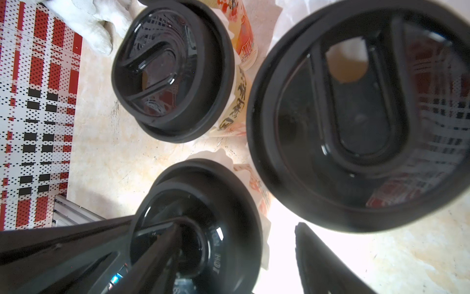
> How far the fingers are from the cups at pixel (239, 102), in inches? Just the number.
3.6
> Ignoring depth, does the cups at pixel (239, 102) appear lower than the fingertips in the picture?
no
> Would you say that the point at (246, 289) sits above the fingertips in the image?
no
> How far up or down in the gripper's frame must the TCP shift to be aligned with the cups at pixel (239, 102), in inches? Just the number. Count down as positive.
-2.2
